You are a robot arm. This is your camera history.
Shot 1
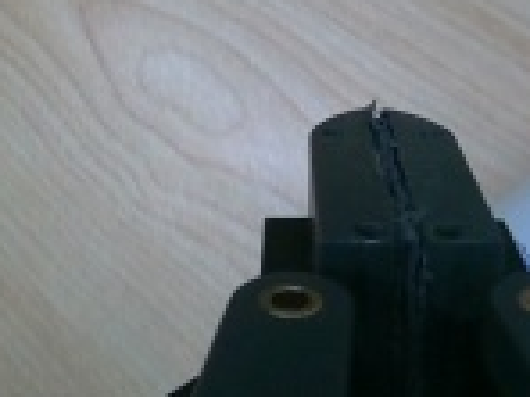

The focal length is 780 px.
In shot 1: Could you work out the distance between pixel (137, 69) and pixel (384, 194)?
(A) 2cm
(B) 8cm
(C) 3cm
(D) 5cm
B
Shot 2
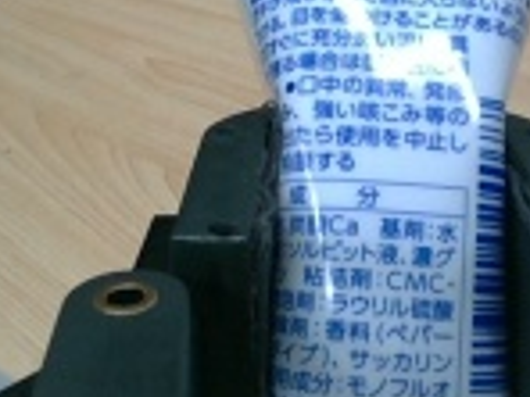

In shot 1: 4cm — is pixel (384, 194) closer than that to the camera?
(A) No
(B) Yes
A
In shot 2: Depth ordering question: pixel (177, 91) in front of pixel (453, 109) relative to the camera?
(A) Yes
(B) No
B
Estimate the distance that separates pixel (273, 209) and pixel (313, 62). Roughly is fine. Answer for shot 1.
3cm
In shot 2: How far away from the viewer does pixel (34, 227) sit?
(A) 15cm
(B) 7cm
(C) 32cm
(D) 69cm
C
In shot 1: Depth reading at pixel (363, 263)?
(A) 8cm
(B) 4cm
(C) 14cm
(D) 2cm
A
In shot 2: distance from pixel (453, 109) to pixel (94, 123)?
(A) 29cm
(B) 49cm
A
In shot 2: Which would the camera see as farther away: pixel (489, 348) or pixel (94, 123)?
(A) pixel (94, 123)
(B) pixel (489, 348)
A
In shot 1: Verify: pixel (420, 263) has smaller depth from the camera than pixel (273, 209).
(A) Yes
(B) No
A
